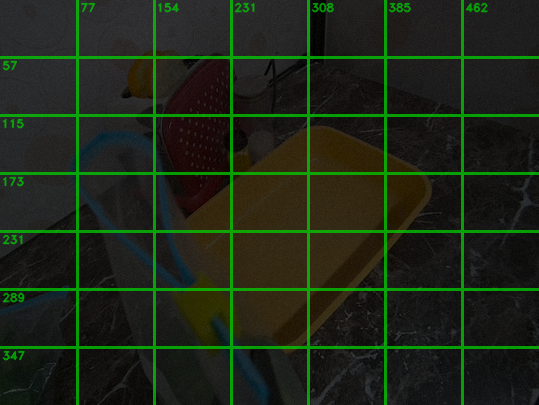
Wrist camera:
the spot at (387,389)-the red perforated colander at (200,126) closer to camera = The spot at (387,389).
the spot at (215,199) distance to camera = 47 centimetres.
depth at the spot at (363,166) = 53 centimetres.
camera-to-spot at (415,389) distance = 34 centimetres.
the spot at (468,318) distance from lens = 39 centimetres.
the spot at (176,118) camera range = 43 centimetres.
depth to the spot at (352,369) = 36 centimetres.
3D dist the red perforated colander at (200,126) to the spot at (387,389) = 44 centimetres.
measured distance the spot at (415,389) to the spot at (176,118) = 46 centimetres.
